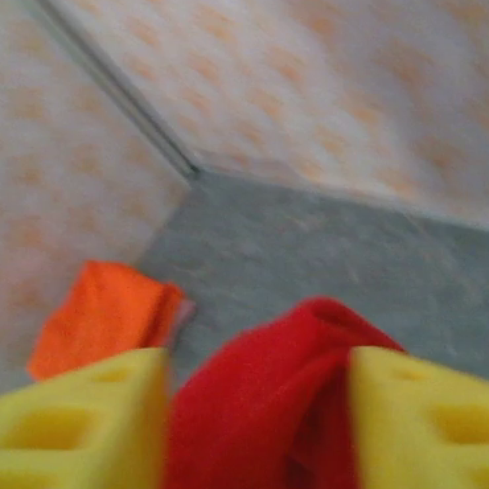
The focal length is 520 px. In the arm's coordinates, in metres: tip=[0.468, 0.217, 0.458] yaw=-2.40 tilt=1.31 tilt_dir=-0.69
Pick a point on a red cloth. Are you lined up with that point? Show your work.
Red cloth: pixel (261, 426)
Spot straight below the gripper: (288, 395)
Gap right in the image ≈ -0.005 m
Gap up in the image ≈ -0.006 m
Image right, in the arm's axes = (cos(yaw), sin(yaw)) = (cos(-2.40), sin(-2.40)) = (-0.737, -0.675)
Image up, in the arm's axes = (-sin(yaw), cos(yaw)) = (0.675, -0.737)
Move = gap right · image right + gap up · image up = -0.005 · (-0.737, -0.675) + (-0.006) · (0.675, -0.737) = (0.000, 0.008) m
Goal = tip + move = (0.468, 0.217) + (0.000, 0.008) = (0.468, 0.225) m
Length of the move = √(0.000² + 0.008²) = 0.008 m
Lined up (within 0.02 m)? 0.008 < 0.02, so yes
